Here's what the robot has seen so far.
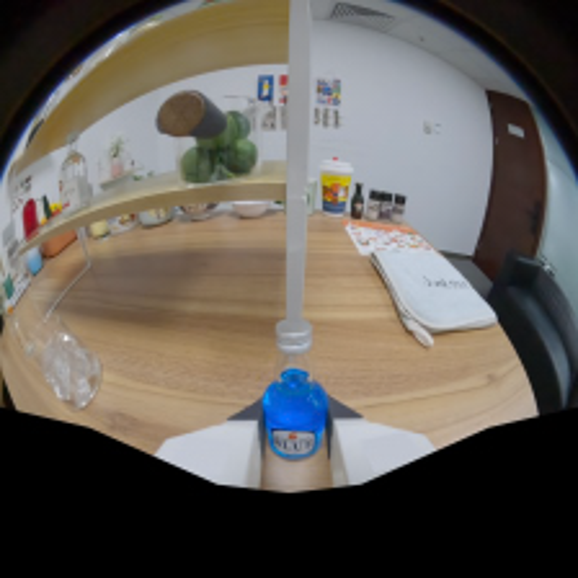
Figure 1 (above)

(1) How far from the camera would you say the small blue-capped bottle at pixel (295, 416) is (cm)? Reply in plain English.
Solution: Its depth is about 9.7 centimeters.
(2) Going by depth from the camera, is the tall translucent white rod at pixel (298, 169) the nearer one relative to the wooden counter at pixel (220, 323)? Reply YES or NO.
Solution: YES.
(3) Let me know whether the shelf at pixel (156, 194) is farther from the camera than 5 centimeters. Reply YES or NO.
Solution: YES.
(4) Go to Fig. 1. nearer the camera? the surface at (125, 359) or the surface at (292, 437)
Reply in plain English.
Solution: Looks like the surface at (292, 437).
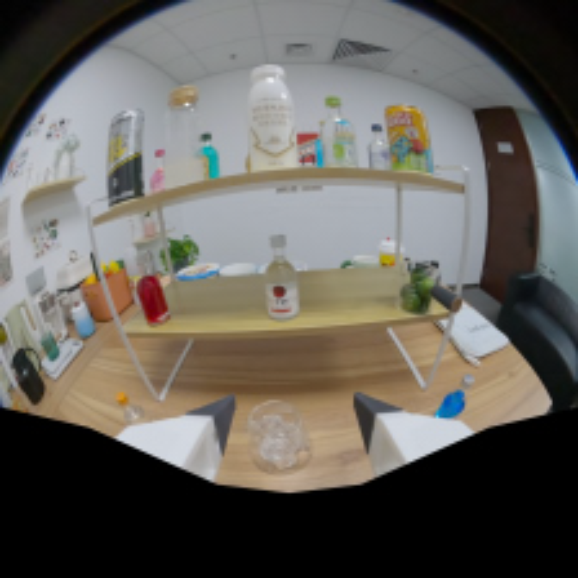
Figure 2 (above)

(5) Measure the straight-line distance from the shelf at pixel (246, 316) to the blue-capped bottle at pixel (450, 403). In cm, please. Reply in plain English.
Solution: Looks like 31.4 centimeters.
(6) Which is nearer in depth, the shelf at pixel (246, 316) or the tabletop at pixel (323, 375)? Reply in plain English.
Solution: Should be the shelf.
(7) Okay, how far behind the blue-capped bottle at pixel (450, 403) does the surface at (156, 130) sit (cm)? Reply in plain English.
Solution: 100.9 centimeters.
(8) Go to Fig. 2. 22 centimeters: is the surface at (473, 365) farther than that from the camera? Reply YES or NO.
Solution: YES.
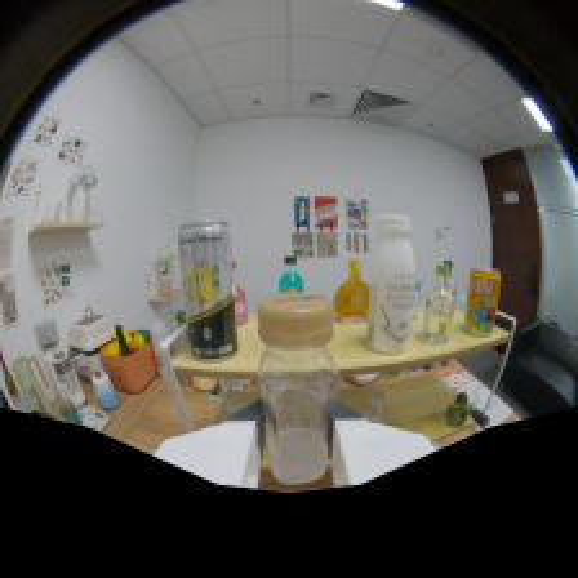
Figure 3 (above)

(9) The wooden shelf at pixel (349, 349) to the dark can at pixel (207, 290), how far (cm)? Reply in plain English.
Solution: 16.5 centimeters or so.
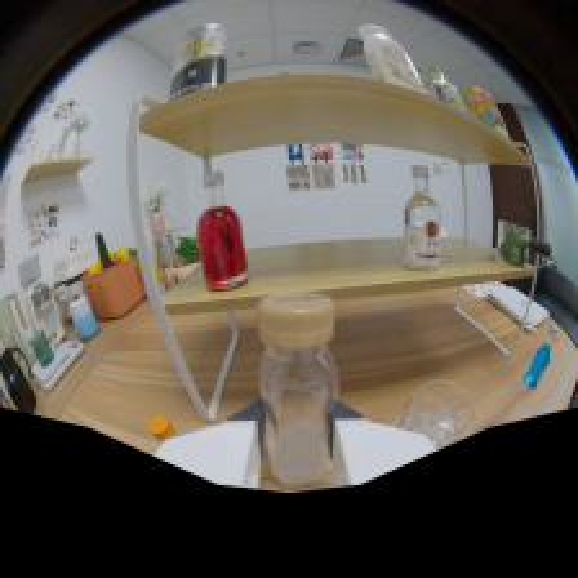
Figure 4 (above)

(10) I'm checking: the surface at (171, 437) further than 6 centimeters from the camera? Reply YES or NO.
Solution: YES.
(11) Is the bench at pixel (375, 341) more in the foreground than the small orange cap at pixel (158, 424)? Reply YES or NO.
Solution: NO.
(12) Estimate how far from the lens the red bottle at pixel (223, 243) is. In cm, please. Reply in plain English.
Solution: Its depth is about 16.8 centimeters.
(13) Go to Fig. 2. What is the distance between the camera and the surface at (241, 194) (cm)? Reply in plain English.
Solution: About 188.7 centimeters.
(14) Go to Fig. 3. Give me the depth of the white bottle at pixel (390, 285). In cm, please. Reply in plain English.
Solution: Its depth is about 20.9 centimeters.
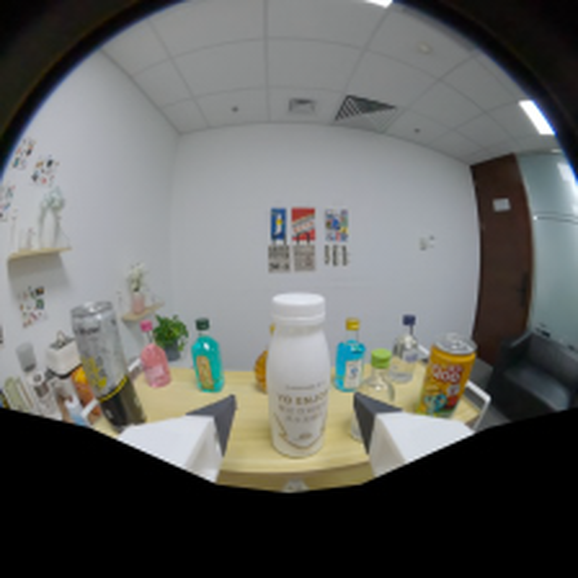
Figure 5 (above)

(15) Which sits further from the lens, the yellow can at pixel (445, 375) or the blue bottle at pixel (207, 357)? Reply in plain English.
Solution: My answer is the blue bottle.
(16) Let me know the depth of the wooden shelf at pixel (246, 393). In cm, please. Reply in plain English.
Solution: Around 27.6 centimeters.
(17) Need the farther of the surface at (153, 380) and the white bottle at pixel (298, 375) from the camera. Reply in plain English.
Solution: The surface at (153, 380) is further away.
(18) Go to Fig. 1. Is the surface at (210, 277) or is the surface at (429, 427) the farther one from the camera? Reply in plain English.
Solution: The surface at (210, 277) is further.
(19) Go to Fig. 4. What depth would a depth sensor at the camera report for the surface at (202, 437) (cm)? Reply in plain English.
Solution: The surface at (202, 437) sits about 7.3 centimeters away.
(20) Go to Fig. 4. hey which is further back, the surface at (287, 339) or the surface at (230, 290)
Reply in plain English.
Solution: The surface at (230, 290) is the farther one.
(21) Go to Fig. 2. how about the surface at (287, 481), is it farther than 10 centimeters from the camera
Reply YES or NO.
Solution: YES.
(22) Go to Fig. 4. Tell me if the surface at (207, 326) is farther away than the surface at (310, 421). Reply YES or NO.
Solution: YES.
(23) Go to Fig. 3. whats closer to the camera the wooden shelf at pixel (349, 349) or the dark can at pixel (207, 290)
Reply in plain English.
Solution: Looks like the dark can.
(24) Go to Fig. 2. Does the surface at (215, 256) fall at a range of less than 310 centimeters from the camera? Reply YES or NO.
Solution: YES.
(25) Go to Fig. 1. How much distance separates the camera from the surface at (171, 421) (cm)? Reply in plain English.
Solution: About 14.8 centimeters.
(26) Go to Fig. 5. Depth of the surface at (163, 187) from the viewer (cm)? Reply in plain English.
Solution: About 162.4 centimeters.
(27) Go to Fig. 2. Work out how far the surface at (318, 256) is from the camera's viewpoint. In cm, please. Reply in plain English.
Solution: Approximately 214.1 centimeters.
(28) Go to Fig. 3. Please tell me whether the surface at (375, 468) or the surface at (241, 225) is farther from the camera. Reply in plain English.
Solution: The surface at (241, 225), I'd say.
